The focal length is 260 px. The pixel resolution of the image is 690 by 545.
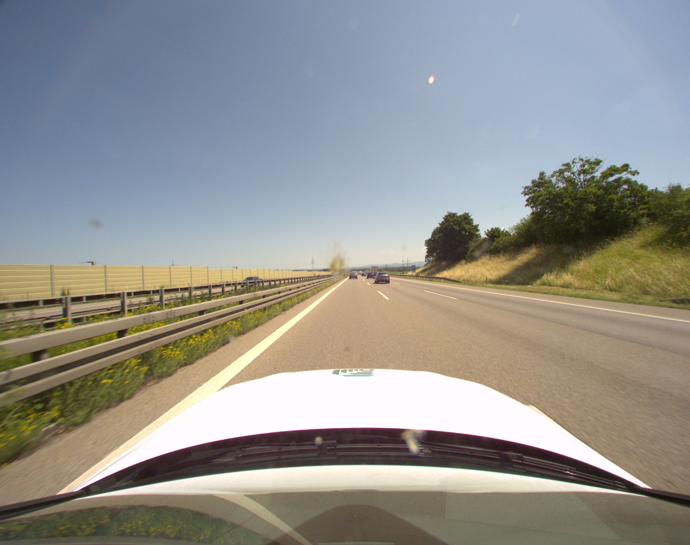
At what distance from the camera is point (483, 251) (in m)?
46.9

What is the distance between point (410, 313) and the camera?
31.0ft

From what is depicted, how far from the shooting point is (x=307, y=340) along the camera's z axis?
18.8 feet

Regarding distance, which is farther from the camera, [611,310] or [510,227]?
[510,227]

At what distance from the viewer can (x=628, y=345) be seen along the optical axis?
5120 mm

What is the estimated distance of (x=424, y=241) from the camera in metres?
66.9

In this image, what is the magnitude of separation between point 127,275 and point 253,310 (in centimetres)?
3418

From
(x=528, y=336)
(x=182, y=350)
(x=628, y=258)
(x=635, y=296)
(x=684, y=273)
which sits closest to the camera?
(x=182, y=350)

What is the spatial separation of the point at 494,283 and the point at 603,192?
38.8 feet

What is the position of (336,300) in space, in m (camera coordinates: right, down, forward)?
(-0.72, 1.59, 14.07)

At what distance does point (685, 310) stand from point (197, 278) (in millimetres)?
53496

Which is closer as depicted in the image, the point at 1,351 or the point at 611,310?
the point at 1,351

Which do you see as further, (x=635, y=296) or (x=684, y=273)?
(x=684, y=273)

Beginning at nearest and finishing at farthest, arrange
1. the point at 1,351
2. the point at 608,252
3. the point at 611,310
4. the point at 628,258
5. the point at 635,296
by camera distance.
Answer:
1. the point at 1,351
2. the point at 611,310
3. the point at 635,296
4. the point at 628,258
5. the point at 608,252

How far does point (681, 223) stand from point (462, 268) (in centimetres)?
2887

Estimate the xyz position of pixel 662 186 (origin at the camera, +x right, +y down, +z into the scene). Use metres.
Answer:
(25.98, -6.93, 21.41)

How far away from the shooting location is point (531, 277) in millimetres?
24415

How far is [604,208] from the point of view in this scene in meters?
22.3

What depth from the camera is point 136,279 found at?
32954mm

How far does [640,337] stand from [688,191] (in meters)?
23.7

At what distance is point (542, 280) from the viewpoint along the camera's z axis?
878 inches

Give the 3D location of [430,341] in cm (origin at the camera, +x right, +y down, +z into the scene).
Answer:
(174, 150, 555)

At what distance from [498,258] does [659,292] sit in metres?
26.0
